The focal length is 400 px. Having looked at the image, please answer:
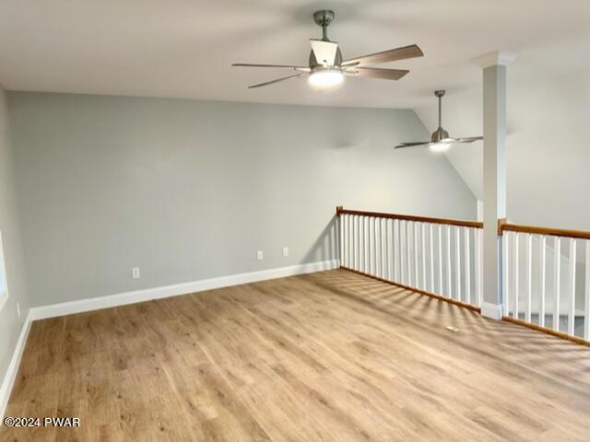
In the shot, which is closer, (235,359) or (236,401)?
(236,401)

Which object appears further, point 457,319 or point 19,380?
point 457,319

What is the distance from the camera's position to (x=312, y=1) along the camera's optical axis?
232 centimetres

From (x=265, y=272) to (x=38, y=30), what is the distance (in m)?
3.69

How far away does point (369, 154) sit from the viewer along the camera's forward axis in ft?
20.4

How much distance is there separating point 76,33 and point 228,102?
2.53m

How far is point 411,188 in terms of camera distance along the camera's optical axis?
21.9 feet

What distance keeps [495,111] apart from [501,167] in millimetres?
512

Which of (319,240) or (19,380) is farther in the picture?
(319,240)

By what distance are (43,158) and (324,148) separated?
3.50 metres

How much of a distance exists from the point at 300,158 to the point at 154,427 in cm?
403

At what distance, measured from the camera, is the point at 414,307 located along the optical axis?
4129mm

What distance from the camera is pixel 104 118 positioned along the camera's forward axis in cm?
442

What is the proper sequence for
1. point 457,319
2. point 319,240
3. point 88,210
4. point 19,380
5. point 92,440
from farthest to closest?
1. point 319,240
2. point 88,210
3. point 457,319
4. point 19,380
5. point 92,440

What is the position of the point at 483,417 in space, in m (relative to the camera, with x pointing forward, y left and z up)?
(2.24, -1.06, -1.11)

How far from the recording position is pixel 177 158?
15.8 ft

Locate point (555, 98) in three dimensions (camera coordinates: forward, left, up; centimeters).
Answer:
(456, -299, 140)

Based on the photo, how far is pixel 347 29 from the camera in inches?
111

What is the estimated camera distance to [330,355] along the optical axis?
10.2ft

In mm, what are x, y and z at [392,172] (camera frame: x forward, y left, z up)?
(6461, -1581, 787)

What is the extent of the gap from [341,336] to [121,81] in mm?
3194

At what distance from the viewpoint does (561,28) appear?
295 centimetres

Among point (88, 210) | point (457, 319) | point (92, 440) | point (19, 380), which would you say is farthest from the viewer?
point (88, 210)
